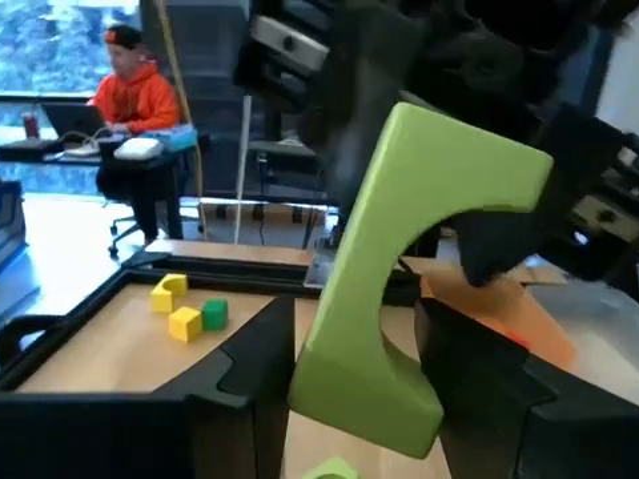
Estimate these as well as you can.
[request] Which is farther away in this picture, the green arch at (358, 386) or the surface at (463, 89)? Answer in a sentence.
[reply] When the green arch at (358, 386) and the surface at (463, 89) are compared by camera distance, the farther is the surface at (463, 89).
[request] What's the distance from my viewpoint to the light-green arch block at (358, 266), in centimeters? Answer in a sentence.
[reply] The camera sees the light-green arch block at (358, 266) at a depth of 8 cm.
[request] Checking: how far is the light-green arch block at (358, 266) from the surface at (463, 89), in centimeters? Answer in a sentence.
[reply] The direct distance between the light-green arch block at (358, 266) and the surface at (463, 89) works out to 12 cm.
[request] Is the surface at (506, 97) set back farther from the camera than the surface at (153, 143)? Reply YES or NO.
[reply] NO.
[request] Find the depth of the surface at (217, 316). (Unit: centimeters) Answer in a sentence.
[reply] Seen from the camera, the surface at (217, 316) lies at a depth of 56 cm.
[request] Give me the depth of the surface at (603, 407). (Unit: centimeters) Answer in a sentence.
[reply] The z-distance from the camera to the surface at (603, 407) is 6 cm.
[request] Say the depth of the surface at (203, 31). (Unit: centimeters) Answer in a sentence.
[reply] The surface at (203, 31) is at a depth of 295 cm.
